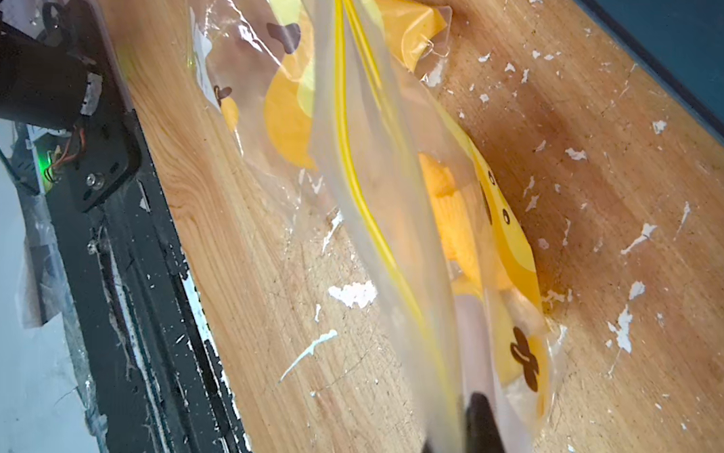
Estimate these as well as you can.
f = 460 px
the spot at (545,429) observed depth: 23 centimetres
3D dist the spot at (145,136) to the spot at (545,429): 37 centimetres
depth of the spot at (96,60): 46 centimetres
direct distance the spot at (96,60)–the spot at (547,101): 41 centimetres
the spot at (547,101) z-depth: 24 centimetres
